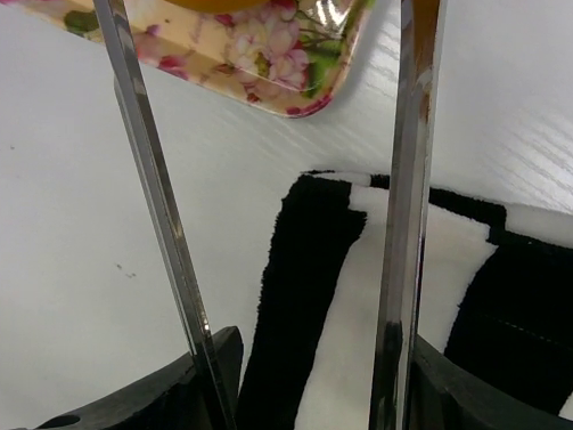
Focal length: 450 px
- How far laterally do the gripper fingers have to travel to be aligned with the floral tray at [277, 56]? Measure in mm. Roughly is fine. Number only. Use signs: + is right.
= -17
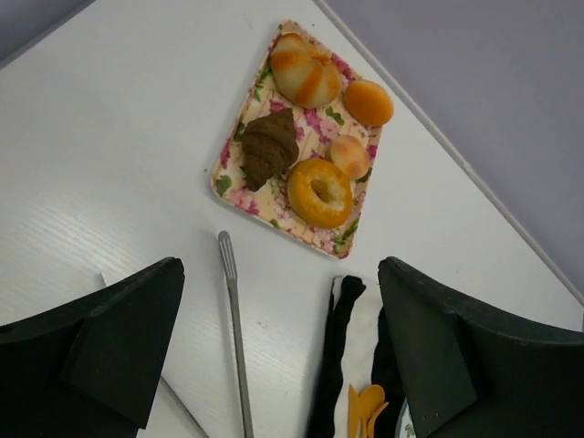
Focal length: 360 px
- How far laterally do the gripper fingers have to travel to be aligned with the pale bun at [348, 152]? Measure in mm. Roughly is fine. Number only. Count right as positive.
= +79
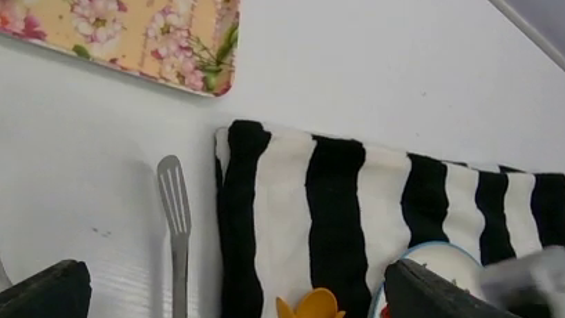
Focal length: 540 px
- How far laterally do the gripper fingers have to travel to be aligned with the striped cloth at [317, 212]? Measure in mm. Roughly is fine. Number only. Count right as positive.
= +56
